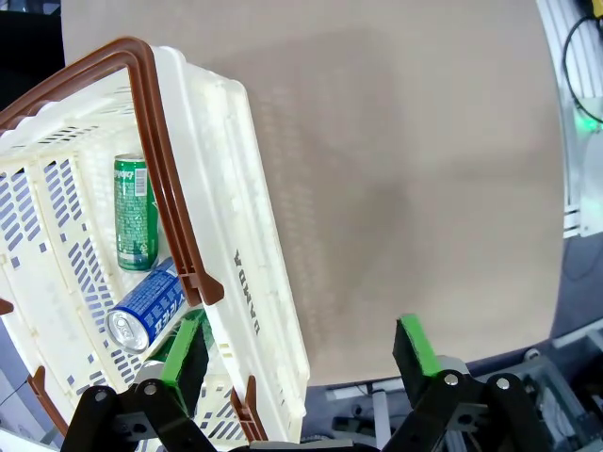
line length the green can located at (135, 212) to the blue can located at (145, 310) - 11.0 centimetres
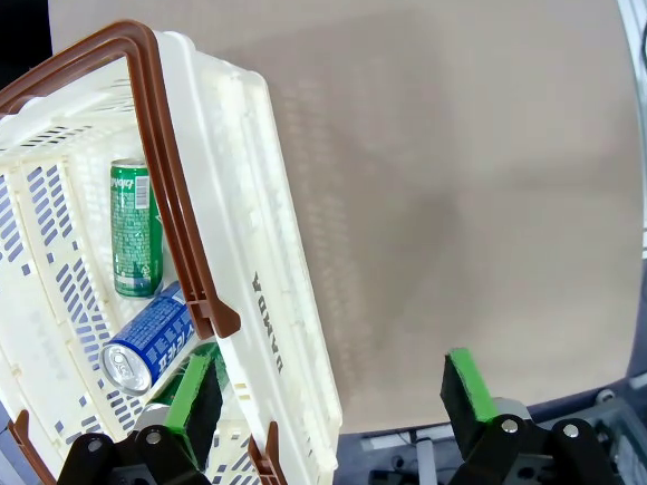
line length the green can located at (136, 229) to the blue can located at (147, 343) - 11.0 centimetres
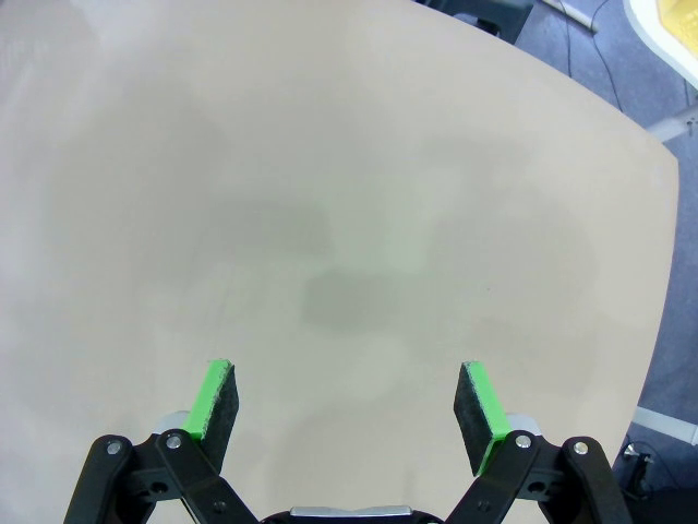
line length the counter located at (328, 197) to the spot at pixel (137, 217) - 13.6 centimetres
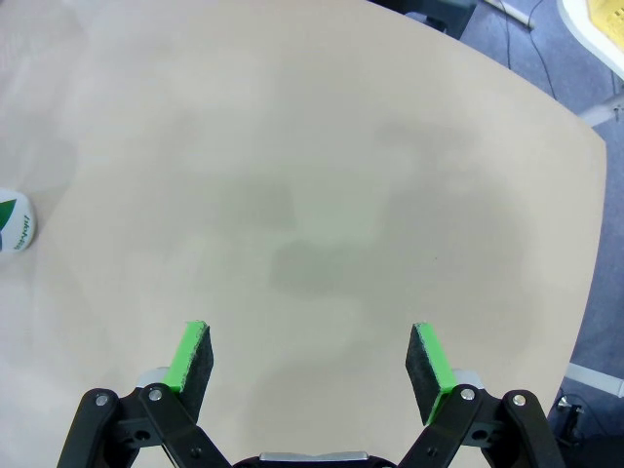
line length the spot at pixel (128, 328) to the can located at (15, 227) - 13.1 centimetres
